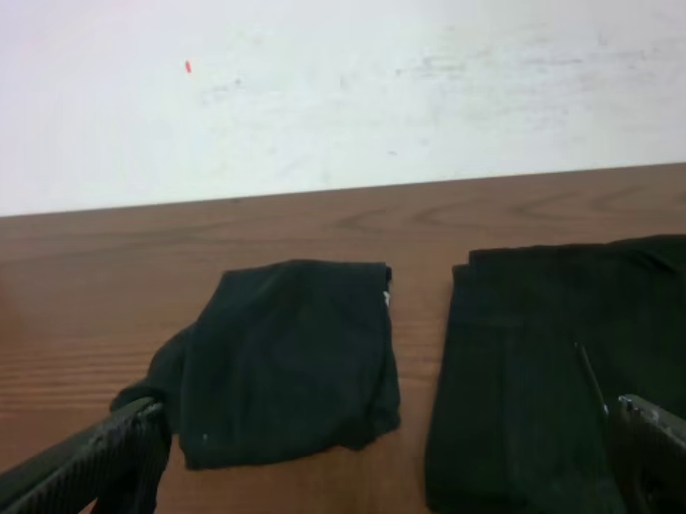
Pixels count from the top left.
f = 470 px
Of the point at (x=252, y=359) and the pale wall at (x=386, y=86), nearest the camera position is the point at (x=252, y=359).
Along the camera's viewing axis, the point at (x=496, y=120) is 549 mm out.
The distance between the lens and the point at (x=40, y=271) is 511 mm.
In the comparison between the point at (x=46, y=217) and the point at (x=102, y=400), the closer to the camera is the point at (x=102, y=400).
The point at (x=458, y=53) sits 514 mm from the camera.
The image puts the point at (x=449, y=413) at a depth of 282 mm.
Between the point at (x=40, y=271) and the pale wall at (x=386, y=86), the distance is 422 mm.
